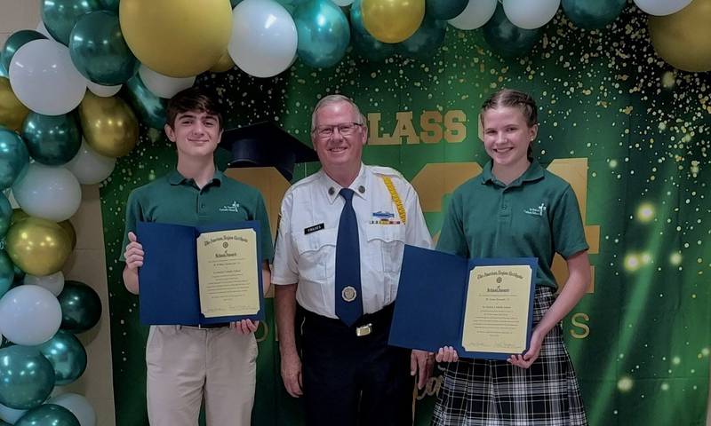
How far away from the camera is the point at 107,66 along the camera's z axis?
1912 mm

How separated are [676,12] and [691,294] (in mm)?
1202

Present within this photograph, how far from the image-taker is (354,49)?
7.73 feet

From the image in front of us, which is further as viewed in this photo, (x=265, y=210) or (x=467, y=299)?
(x=265, y=210)

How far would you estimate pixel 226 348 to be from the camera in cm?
201

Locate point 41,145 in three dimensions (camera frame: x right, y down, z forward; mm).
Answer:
(-1216, -260, 2143)

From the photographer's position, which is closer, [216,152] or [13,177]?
[13,177]

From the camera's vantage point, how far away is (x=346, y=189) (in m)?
2.08

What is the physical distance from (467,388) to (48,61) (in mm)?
1885

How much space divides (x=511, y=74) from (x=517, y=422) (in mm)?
1430

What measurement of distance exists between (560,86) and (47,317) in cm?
231

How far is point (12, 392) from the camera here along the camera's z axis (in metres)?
2.12

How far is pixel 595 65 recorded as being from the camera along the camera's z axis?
2365 millimetres

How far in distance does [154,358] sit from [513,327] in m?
1.25

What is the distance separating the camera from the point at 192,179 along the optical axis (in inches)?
77.4

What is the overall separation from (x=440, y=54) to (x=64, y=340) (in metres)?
2.00

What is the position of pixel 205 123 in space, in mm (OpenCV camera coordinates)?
(-527, -315, 1950)

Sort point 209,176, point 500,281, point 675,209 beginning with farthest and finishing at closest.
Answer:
1. point 675,209
2. point 209,176
3. point 500,281

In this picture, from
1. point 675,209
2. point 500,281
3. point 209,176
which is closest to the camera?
point 500,281

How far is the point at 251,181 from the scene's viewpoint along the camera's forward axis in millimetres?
2535

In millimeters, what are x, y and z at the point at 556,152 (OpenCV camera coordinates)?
(876, -265, 2408)

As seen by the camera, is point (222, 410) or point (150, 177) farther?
point (150, 177)

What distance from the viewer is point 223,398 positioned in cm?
203
